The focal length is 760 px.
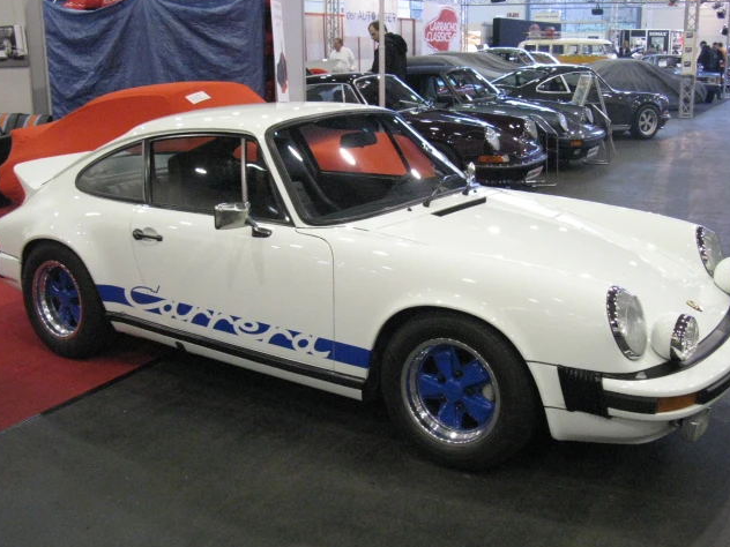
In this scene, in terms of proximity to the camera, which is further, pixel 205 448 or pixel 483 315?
pixel 205 448

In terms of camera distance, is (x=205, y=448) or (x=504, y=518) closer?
(x=504, y=518)

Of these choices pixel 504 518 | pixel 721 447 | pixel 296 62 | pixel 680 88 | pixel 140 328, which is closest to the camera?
pixel 504 518

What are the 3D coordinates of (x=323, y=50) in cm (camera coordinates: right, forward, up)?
(-107, 1979, 581)

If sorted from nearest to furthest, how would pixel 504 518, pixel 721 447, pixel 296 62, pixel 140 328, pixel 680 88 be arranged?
pixel 504 518, pixel 721 447, pixel 140 328, pixel 296 62, pixel 680 88

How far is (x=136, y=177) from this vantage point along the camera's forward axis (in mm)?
3826

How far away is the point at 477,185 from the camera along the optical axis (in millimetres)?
3964

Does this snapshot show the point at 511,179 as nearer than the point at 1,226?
No

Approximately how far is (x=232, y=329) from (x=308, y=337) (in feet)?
1.43

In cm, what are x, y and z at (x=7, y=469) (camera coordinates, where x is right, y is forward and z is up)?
(-146, 312, -80)

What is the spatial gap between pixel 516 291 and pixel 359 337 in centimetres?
68

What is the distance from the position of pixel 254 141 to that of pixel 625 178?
777cm

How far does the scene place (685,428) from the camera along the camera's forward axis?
2699mm

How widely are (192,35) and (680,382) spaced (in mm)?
7090

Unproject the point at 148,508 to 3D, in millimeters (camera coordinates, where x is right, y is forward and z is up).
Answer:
(-798, 2812, -867)

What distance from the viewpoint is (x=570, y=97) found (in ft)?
41.6

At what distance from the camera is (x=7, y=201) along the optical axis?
8.49m

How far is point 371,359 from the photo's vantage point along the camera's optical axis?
10.1ft

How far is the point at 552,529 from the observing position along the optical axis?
104 inches

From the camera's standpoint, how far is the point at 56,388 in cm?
387

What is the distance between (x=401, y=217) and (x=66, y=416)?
5.96 ft

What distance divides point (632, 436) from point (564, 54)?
2454cm

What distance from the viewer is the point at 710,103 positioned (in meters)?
22.5
